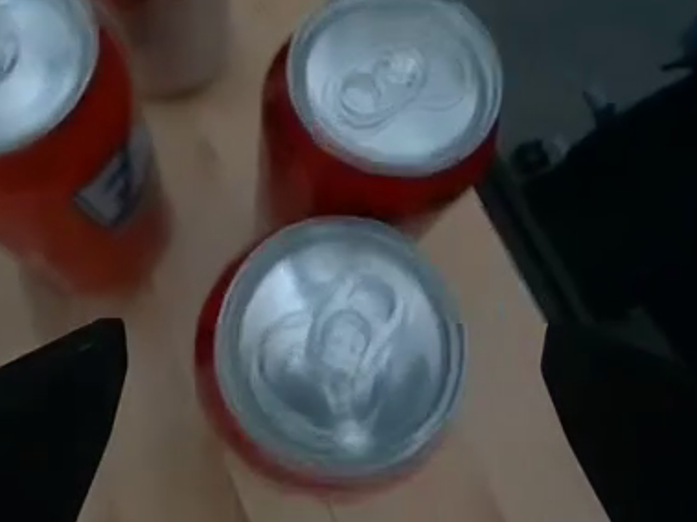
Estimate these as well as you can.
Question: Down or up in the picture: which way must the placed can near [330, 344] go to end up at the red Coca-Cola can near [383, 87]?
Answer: up

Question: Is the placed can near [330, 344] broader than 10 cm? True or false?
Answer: False.

